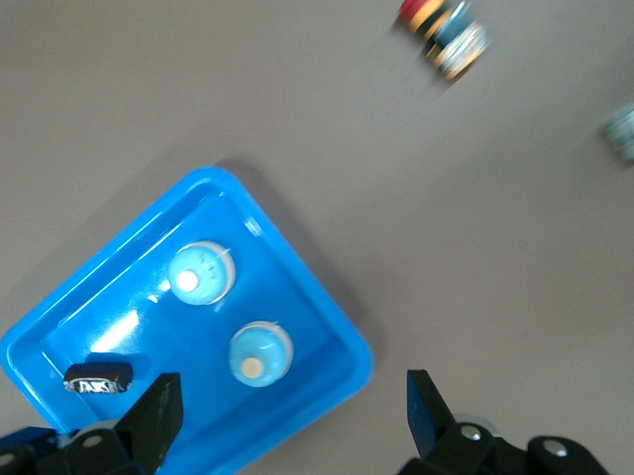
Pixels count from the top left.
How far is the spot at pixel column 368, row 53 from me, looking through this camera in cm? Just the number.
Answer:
35.3
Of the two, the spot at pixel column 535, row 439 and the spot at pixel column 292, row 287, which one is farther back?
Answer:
spot at pixel column 292, row 287
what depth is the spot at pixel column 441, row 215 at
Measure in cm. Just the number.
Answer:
36.7
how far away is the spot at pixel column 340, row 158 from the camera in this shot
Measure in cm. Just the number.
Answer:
36.8
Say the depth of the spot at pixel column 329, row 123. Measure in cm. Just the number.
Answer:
36.5
